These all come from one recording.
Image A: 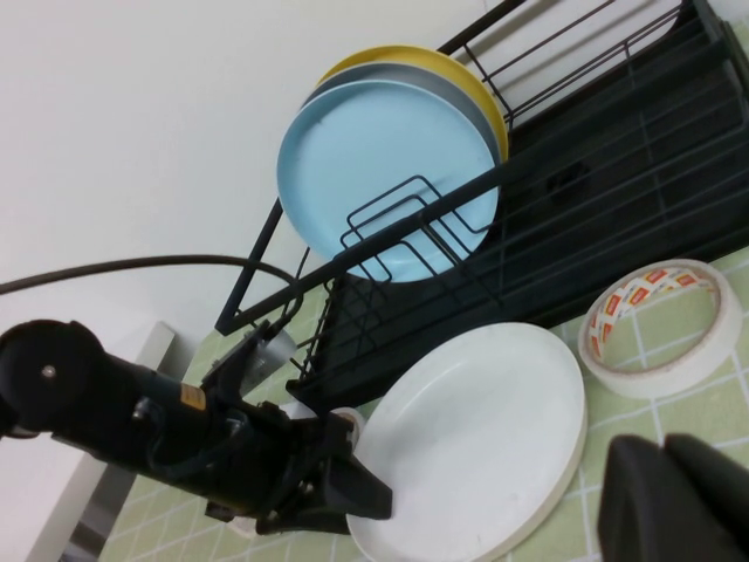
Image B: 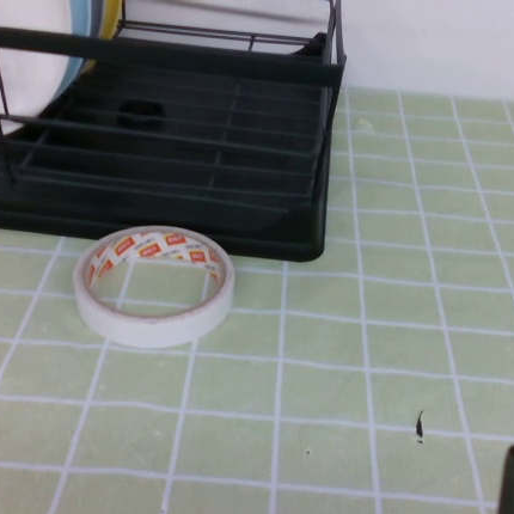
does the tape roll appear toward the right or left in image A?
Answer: right
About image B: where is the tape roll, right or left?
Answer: left
